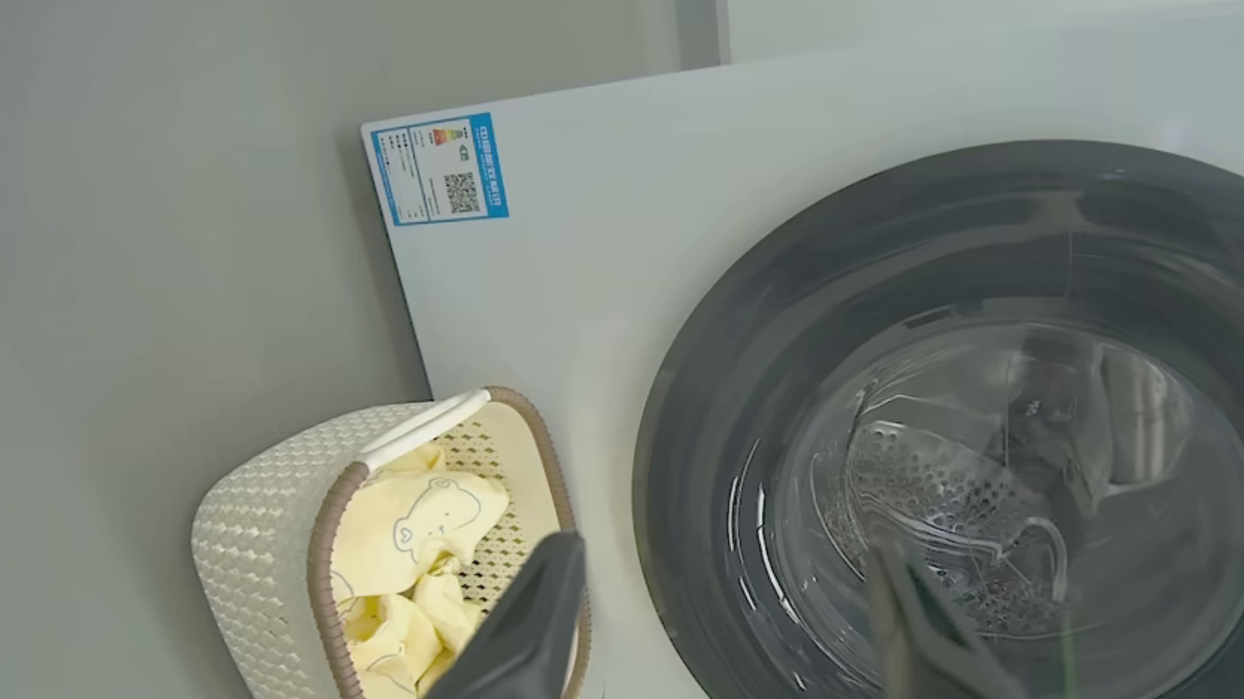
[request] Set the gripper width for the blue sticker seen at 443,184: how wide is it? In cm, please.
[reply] 7 centimetres.
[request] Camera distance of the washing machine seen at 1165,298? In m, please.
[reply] 0.38 metres.
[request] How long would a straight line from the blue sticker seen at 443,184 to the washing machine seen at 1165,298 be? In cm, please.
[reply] 46 centimetres.
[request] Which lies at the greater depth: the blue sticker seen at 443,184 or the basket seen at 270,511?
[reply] The blue sticker.
